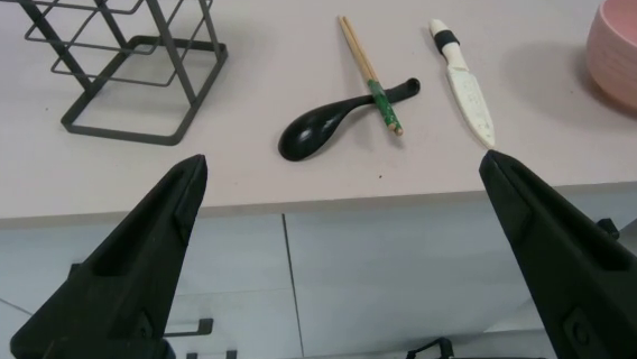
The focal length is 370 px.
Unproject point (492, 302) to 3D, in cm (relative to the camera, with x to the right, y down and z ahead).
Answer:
(28.8, 20.3, 59.2)

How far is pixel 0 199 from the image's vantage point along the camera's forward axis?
0.956ft

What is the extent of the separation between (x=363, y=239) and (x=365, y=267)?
7.6cm

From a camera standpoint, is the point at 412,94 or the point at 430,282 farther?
the point at 430,282

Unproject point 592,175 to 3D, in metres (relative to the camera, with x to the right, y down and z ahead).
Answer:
(0.226, -0.003, 0.296)

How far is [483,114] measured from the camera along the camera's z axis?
338 mm

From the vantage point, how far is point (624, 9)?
1.214 feet

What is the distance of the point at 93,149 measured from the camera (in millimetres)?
323

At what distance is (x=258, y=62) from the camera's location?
0.41m

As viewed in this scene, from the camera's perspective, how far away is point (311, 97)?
364 millimetres

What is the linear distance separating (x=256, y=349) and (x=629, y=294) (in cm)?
75.9

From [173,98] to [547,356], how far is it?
3.459ft

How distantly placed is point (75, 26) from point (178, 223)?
483 mm

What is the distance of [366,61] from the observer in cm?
37.9

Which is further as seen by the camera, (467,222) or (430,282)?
(430,282)

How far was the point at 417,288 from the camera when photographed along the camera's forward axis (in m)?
0.51

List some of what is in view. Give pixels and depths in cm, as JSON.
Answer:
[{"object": "spoon", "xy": [339, 120], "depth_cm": 31.1}]
